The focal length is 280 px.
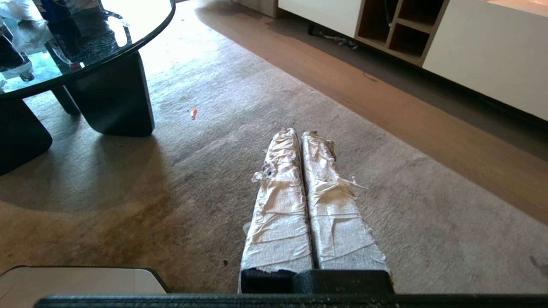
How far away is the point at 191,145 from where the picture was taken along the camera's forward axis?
1024 millimetres

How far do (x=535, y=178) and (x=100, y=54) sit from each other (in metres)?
1.385

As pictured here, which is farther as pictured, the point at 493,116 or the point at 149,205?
the point at 493,116

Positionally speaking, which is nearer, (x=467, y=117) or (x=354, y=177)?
(x=354, y=177)

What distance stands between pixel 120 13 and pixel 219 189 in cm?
58.7

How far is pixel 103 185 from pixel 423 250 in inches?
39.35

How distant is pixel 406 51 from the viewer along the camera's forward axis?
1.269 m

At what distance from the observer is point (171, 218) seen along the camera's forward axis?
2.680 feet

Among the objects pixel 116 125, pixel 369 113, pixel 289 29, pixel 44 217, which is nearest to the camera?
pixel 44 217

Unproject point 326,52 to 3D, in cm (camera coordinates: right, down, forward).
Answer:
(29.3, -58.0, 154.2)

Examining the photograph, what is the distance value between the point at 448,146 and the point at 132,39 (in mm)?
1109

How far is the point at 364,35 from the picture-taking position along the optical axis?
136.8cm

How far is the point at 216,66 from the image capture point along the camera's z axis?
4.645 ft

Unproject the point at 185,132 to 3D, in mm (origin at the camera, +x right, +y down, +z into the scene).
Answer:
(-347, -90, 1072)

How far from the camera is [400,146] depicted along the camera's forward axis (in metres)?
1.037

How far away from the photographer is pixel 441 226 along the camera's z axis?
0.813m

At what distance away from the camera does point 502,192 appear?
908mm

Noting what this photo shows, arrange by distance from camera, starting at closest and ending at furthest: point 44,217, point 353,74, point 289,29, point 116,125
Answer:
point 44,217 → point 116,125 → point 353,74 → point 289,29

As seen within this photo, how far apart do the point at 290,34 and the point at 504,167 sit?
50.70 inches

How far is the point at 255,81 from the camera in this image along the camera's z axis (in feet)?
4.333

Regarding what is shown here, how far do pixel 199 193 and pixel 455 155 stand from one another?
36.51 inches

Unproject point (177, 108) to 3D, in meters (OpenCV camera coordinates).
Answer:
(-0.413, -0.203, 1.173)

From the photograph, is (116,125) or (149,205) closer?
(149,205)
